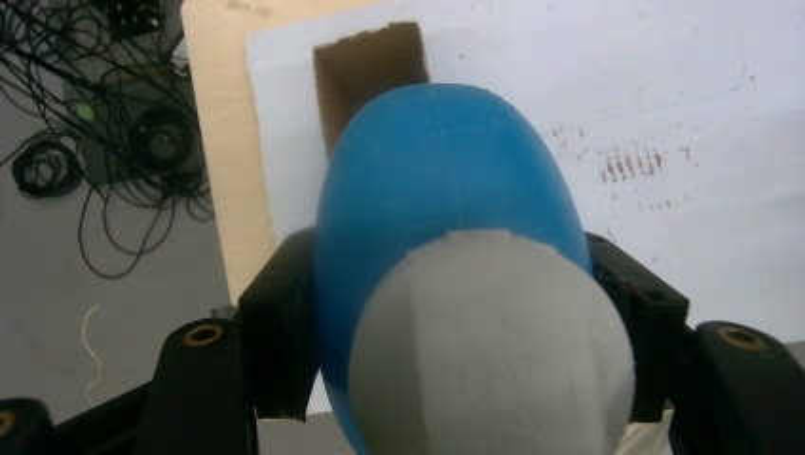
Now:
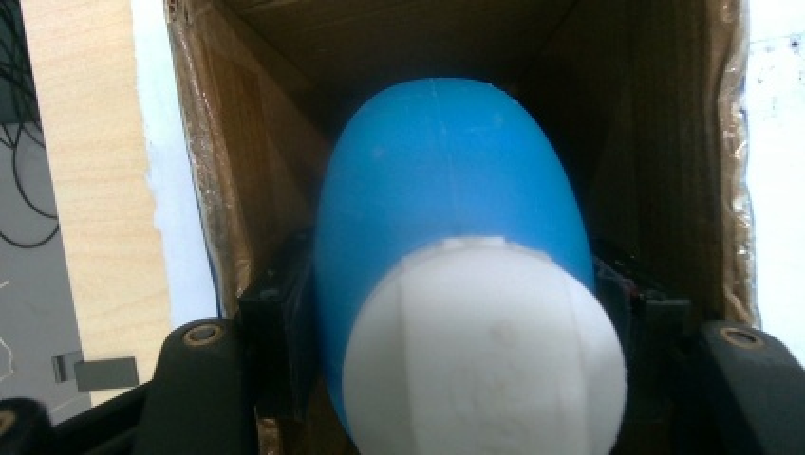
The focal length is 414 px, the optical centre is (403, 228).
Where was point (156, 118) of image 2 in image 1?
[271, 183]
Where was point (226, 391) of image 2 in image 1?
on the gripper
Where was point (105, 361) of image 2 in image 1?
hidden
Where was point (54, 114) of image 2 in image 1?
[217, 183]
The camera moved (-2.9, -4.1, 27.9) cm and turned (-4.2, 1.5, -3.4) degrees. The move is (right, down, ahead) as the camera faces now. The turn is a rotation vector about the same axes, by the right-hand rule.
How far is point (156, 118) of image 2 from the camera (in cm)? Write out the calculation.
Same point in image 1: (271, 183)
Lens distortion: small
With the camera's turn undone = (271, 183) rotated by (4.2, -1.5, 3.4) degrees = (261, 143)
Disparity in x = 261 - 156 = 105 px
Pixels from centre = 261 - 403 = -142 px
Depth = (focal length × move right - pixels from centre × move ahead) / disparity = (414 × (-2.9) - (-142) × 27.9) / 105 = (-1200.6 - (-3961.8)) / 105 = 2761.2 / 105 = 26.3 cm
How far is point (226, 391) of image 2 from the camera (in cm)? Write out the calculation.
Same point in image 1: it moves with the camera, so can't triangulate
Depth by eye ≈ 5.7 cm
